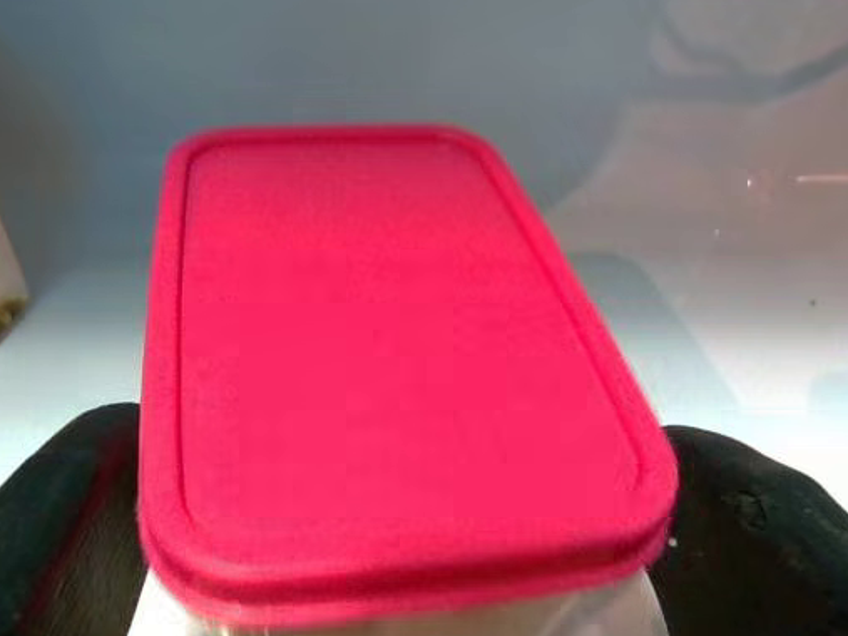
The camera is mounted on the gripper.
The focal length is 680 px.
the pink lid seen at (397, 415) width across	0.059m
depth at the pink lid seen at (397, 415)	0.077m
